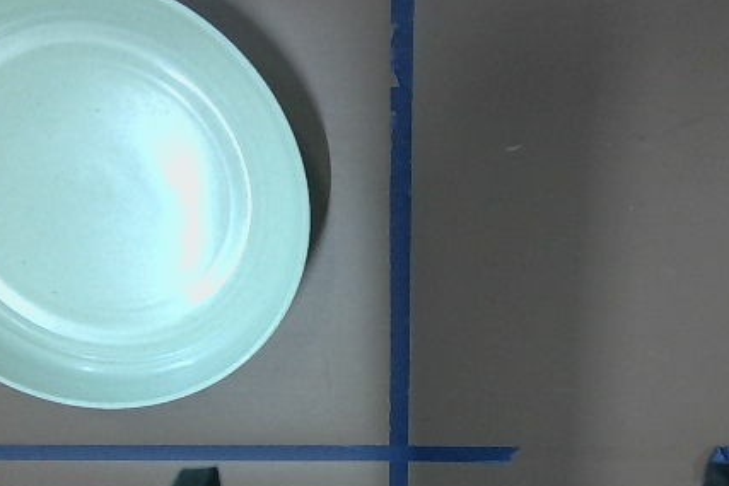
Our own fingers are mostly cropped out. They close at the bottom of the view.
Expressed in the hand's own frame, the displacement to the plate at (84, 198) is 16.1 cm left, 3.7 cm up and 21.3 cm forward.
